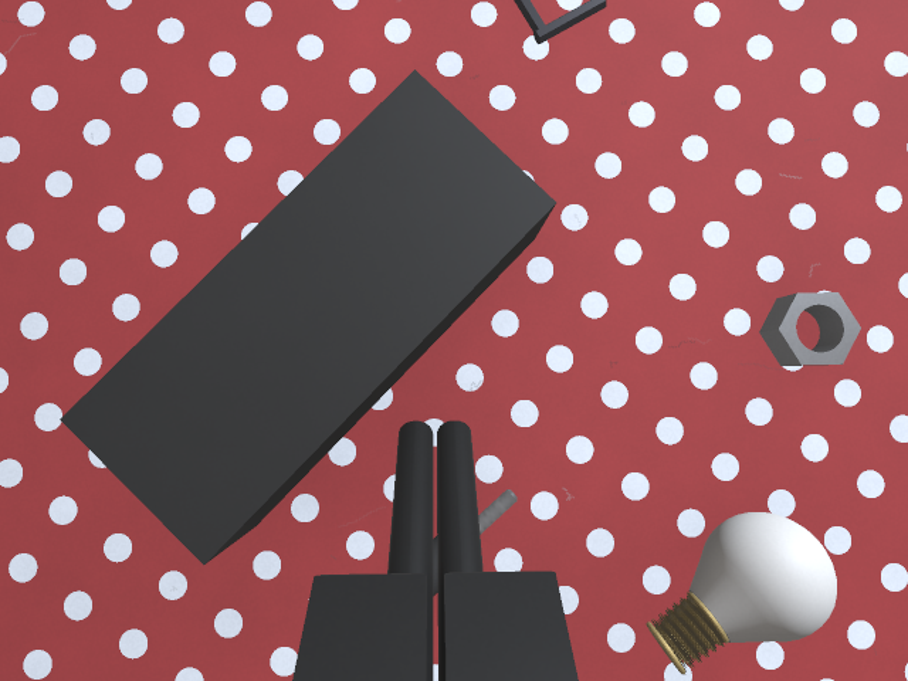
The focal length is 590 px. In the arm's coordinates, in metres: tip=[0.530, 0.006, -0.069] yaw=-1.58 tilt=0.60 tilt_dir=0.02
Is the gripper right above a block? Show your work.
Block: pixel (311, 318)
Where the gripper would land, going straight down: (436, 448)
Error right in the image: about -0.027 m
Error up in the image: about 0.032 m
Image right, in the arm's axes = (cos(yaw), sin(yaw)) = (cos(-1.58), sin(-1.58)) = (-0.009, -1.000)
Image up, in the arm's axes = (-sin(yaw), cos(yaw)) = (1.000, -0.009)
Move = error right * image right + error up * image up = -0.027 * (-0.009, -1.000) + 0.032 * (1.000, -0.009) = (0.032, 0.027) m
Target = tip + move = (0.530, 0.006) + (0.032, 0.027) = (0.562, 0.033) m
Distance to move = sqrt(0.032^2 + 0.027^2) = 0.042 m
Lined up (within 0.02 m)? 0.042 >= 0.02, so no
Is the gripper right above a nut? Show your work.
Nut: pixel (827, 319)
Where the gripper would land, going straight down: (436, 448)
Error right in the image: about 0.109 m
Error up in the image: about 0.034 m
Image right, in the arm's axes = (cos(yaw), sin(yaw)) = (cos(-1.58), sin(-1.58)) = (-0.009, -1.000)
Image up, in the arm's axes = (-sin(yaw), cos(yaw)) = (1.000, -0.009)
Move = error right * image right + error up * image up = 0.109 * (-0.009, -1.000) + 0.034 * (1.000, -0.009) = (0.033, -0.109) m
Target = tip + move = (0.530, 0.006) + (0.033, -0.109) = (0.563, -0.103) m
Distance to move = sqrt(0.033^2 + (-0.109)^2) = 0.114 m
Lined up (within 0.02 m)? 0.114 >= 0.02, so no
